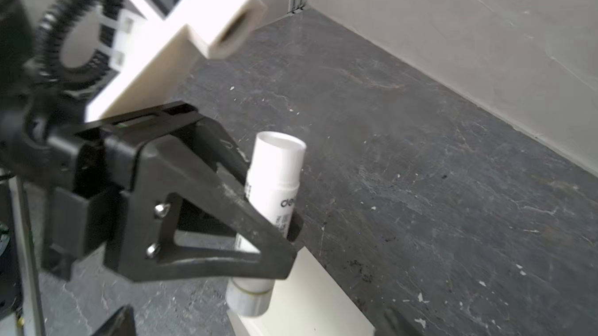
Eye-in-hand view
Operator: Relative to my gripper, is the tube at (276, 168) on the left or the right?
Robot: right
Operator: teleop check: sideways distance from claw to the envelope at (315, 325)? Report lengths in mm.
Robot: right: 66 mm
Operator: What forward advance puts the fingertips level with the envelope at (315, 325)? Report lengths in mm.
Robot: around 146 mm
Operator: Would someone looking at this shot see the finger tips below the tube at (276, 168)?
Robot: yes
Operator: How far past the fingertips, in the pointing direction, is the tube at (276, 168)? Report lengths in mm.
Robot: around 53 mm
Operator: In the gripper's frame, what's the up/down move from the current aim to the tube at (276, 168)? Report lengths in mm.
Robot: up: 21 mm
